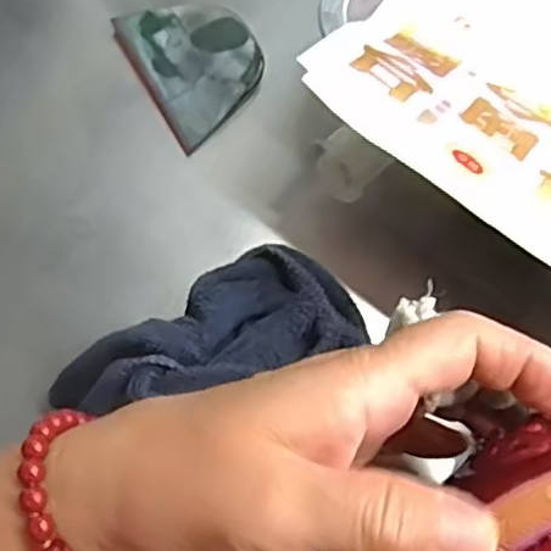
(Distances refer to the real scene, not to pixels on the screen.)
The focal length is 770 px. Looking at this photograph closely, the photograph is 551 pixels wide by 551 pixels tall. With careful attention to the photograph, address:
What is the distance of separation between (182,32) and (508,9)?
0.155 meters

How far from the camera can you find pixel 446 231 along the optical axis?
1.221ft

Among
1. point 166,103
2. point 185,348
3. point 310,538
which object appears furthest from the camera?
point 166,103

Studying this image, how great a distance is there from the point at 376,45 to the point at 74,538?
0.222m

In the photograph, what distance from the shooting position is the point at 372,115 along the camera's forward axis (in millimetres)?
293

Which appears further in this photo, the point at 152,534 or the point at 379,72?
the point at 379,72

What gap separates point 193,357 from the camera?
0.918ft

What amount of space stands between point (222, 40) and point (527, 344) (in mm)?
236

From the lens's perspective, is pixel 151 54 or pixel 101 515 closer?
pixel 101 515

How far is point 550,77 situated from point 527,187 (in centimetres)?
7.7

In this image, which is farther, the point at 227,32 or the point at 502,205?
the point at 227,32

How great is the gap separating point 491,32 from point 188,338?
193 millimetres

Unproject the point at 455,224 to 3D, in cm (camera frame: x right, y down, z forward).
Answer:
(8.3, -2.4, 37.1)

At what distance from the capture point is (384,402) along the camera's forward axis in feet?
0.701

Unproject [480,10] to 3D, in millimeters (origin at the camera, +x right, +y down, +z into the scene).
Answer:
(90, -118, 354)

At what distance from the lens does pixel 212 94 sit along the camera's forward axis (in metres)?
0.381

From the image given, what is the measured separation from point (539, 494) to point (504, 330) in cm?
4.6

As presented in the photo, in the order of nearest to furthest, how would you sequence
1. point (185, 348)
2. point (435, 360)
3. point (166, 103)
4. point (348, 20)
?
point (435, 360)
point (185, 348)
point (348, 20)
point (166, 103)

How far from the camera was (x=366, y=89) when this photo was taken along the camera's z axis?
0.984 feet

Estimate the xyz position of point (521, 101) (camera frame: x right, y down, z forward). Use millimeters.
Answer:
(102, -72, 334)

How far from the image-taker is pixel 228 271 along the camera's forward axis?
323 millimetres

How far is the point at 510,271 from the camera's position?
366 mm

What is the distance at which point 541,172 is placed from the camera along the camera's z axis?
0.997 feet
